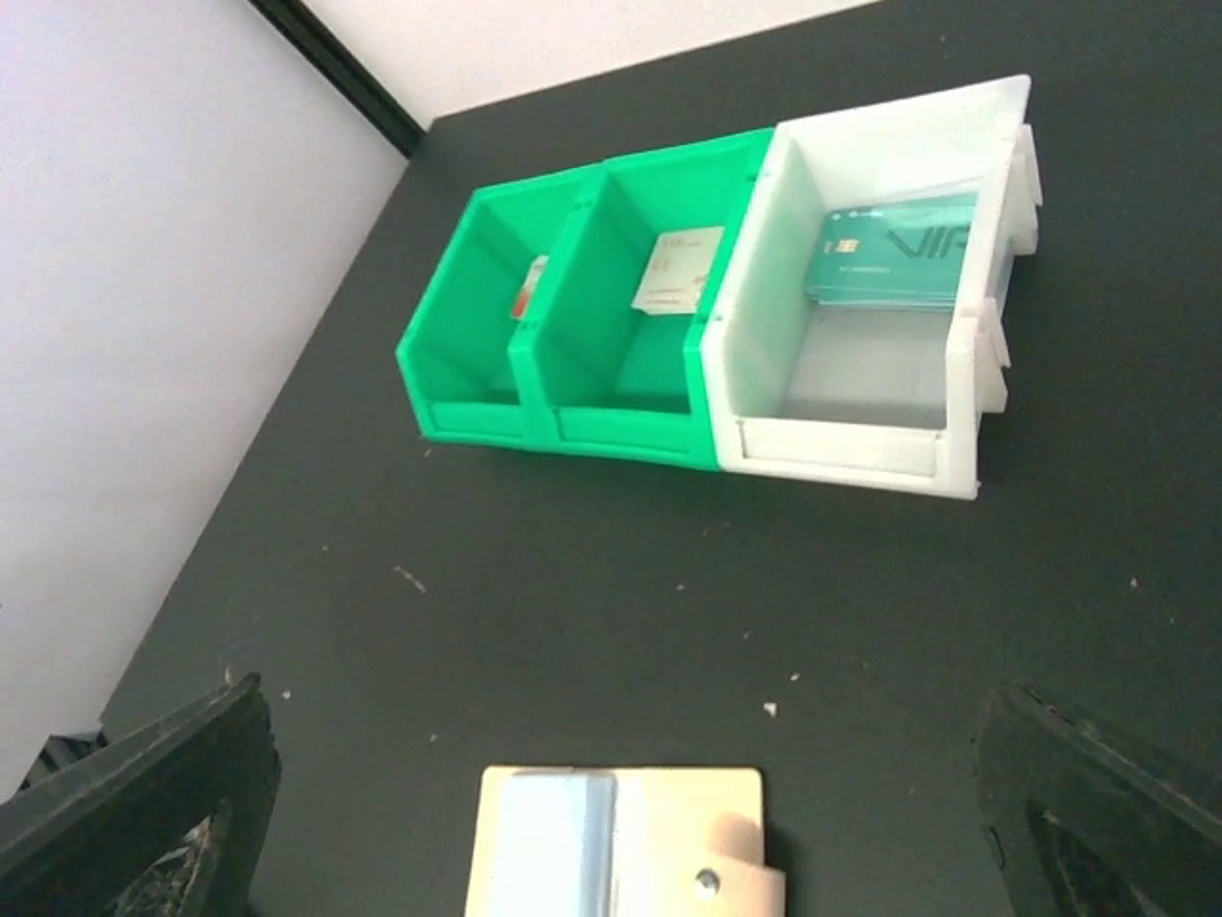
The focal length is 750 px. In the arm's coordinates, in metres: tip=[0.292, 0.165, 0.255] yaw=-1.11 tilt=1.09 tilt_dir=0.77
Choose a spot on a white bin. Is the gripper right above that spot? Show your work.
White bin: at (842, 396)
Spot straight below the gripper: (966, 848)
Offset right in the picture: about -0.011 m
Offset up in the picture: about 0.211 m
Picture right, in the arm's axes = (cos(yaw), sin(yaw)) = (cos(-1.11), sin(-1.11)) = (0.445, -0.896)
Picture up, in the arm's axes = (-sin(yaw), cos(yaw)) = (0.896, 0.445)
Move = offset right * picture right + offset up * picture up = -0.011 * (0.445, -0.896) + 0.211 * (0.896, 0.445) = (0.184, 0.104) m
Target = tip + move = (0.292, 0.165) + (0.184, 0.104) = (0.476, 0.269) m
Length of the move = sqrt(0.184^2 + 0.104^2) = 0.211 m
Lined up (within 0.02 m)? 0.211 >= 0.02, so no
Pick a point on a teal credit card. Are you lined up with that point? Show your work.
Teal credit card: at (884, 256)
Spot straight below the gripper: (966, 848)
Offset right in the picture: about 0.028 m (measured in the arm's xy plane; from this camera angle, the point appears left of the landing spot)
Offset up in the picture: about 0.274 m
Picture right, in the arm's axes = (cos(yaw), sin(yaw)) = (cos(-1.11), sin(-1.11)) = (0.445, -0.896)
Picture up, in the arm's axes = (-sin(yaw), cos(yaw)) = (0.896, 0.445)
Move = offset right * picture right + offset up * picture up = 0.028 * (0.445, -0.896) + 0.274 * (0.896, 0.445) = (0.258, 0.097) m
Target = tip + move = (0.292, 0.165) + (0.258, 0.097) = (0.550, 0.262) m
Length of the move = sqrt(0.258^2 + 0.097^2) = 0.276 m
Lined up (within 0.02 m)? 0.276 >= 0.02, so no
